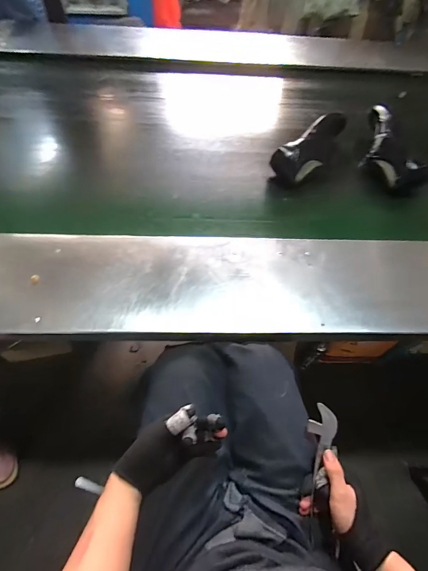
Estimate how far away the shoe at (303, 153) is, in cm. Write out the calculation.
Opposite edges: (275, 176), (346, 122)
Physical size across the line of sight ≈ 23.6 cm
Size in pixels = √((346 − 275)² + (176 − 122)²) = 89 px
Focal length ≈ 330 px
Depth = focal length × physical size / size in pixels = 330 × 23.6 / 89 = 87.5 cm
